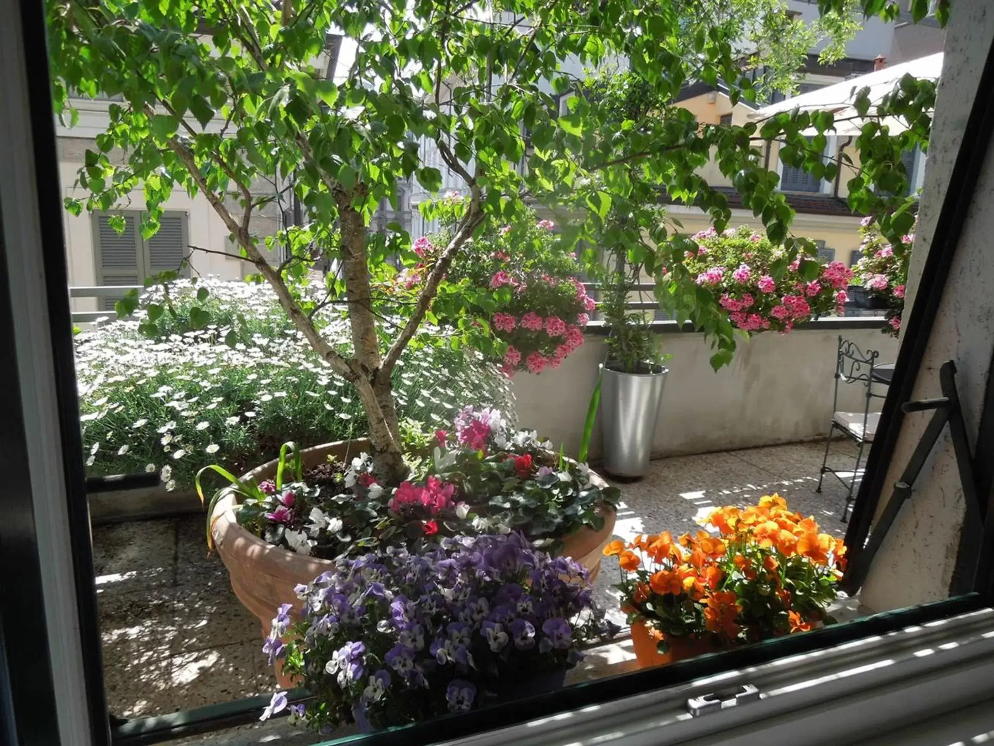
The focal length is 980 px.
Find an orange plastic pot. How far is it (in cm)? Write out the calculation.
Location: (675, 649)
Edges: (631, 643), (717, 649)
Size in pixels = sqrt((717 - 631)^2 + (649 - 643)^2) = 86 px
True size: about 15.2 cm
Depth = focal length * true size / size in pixels = 980 * 15.2 / 86 = 173.2 cm
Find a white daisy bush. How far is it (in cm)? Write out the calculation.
Location: (243, 387)
Edges: (82, 393), (505, 378)
Size in pixels = sqrt((505 - 82)^2 + (393 - 378)^2) = 423 px
True size: about 136.7 cm
Depth = focal length * true size / size in pixels = 980 * 136.7 / 423 = 316.7 cm
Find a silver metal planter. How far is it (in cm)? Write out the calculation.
Location: (629, 418)
Edges: (623, 476), (634, 373)
Size in pixels = sqrt((634 - 623)^2 + (476 - 373)^2) = 104 px
True size: about 41.7 cm
Depth = focal length * true size / size in pixels = 980 * 41.7 / 104 = 392.9 cm
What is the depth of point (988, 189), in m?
1.687
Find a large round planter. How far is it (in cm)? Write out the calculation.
Location: (288, 568)
Edges: (220, 553), (613, 526)
Size in pixels = sqrt((613 - 220)^2 + (553 - 526)^2) = 394 px
True size: about 80.1 cm
Depth = focal length * true size / size in pixels = 980 * 80.1 / 394 = 199.2 cm
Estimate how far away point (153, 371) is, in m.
3.221
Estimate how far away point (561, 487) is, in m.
2.176
